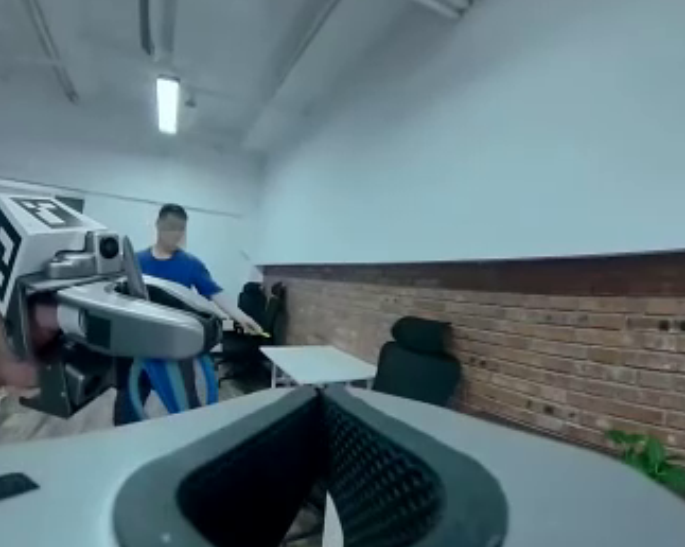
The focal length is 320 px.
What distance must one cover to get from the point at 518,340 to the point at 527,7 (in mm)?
1414

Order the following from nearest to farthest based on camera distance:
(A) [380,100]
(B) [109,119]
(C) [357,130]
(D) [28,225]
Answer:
(D) [28,225], (A) [380,100], (C) [357,130], (B) [109,119]

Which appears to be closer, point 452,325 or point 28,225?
point 28,225

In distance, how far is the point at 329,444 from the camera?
0.351 feet

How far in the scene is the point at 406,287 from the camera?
186.9 cm

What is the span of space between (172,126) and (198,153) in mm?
1019

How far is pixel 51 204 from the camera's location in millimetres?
203

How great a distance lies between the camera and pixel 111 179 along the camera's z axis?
3.49 m

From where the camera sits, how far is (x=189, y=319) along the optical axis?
190 mm

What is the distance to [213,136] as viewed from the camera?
3983 mm

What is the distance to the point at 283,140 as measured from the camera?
3801 mm

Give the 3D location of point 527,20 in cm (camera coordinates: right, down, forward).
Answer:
(80.6, -103.5, 99.6)

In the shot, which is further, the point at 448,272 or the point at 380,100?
the point at 380,100

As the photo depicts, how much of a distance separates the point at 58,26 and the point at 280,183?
2962 millimetres

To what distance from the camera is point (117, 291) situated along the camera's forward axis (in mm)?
209

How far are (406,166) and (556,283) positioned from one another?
1.00 meters

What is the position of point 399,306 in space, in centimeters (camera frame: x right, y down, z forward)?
(34.1, 19.9, 191.0)

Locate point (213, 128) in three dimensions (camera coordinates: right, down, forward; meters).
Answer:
(-1.735, -1.917, 3.780)

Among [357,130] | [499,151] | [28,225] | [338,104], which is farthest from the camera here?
[338,104]

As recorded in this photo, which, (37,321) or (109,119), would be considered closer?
(37,321)

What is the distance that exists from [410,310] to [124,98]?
4.29 m

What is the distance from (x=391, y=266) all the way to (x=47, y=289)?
6.268 ft

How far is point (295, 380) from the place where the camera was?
5.488 ft
